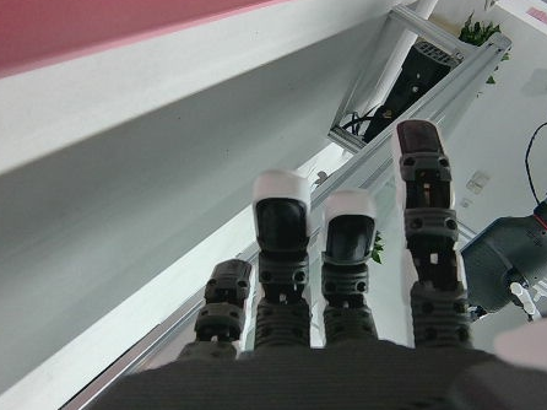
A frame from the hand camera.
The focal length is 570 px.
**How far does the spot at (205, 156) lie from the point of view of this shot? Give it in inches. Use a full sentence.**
In this image, the depth of the spot at (205, 156) is roughly 26.0 inches.

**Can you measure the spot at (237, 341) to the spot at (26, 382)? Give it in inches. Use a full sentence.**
The actual distance between the spot at (237, 341) and the spot at (26, 382) is close to 20.7 inches.

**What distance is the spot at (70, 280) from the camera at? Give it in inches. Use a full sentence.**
The camera sees the spot at (70, 280) at a depth of 22.4 inches.

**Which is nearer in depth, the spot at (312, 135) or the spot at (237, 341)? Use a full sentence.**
Of the spot at (237, 341) and the spot at (312, 135), the one nearer the lens is the spot at (237, 341).

